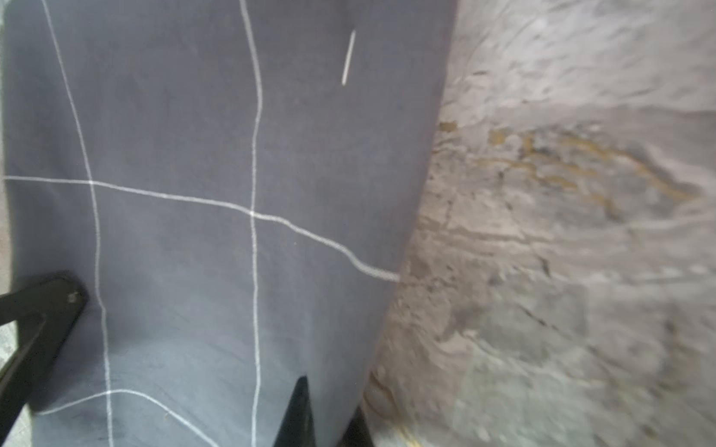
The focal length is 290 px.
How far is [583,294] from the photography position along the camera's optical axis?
0.075 metres

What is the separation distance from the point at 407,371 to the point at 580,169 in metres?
0.072

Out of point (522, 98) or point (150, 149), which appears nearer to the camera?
point (522, 98)

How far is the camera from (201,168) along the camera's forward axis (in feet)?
0.315

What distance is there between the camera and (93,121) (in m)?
0.113

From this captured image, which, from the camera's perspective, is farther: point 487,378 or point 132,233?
point 132,233

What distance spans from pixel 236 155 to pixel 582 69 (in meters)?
0.092

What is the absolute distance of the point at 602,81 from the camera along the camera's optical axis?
0.069m

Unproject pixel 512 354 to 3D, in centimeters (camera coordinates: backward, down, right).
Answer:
(-8.4, 3.4, 4.2)

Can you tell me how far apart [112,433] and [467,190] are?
0.183 metres

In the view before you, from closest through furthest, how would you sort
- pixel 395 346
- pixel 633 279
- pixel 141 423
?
1. pixel 633 279
2. pixel 395 346
3. pixel 141 423

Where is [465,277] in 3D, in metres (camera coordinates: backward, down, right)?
(-0.085, 0.014, 0.030)

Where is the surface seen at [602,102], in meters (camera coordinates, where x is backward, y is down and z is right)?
(-0.069, -0.025, 0.053)

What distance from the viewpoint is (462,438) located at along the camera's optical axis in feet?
0.305

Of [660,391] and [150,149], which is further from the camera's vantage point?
[150,149]

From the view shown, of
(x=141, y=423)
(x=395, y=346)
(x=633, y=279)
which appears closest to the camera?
(x=633, y=279)

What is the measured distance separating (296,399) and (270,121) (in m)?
0.075

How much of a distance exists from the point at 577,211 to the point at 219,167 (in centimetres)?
10.1

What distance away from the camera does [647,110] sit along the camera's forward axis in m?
0.067

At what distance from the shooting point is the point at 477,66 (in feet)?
0.250

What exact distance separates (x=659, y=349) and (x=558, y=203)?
3.7 cm

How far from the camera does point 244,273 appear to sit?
3.88 inches

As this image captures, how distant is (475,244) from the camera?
0.083m
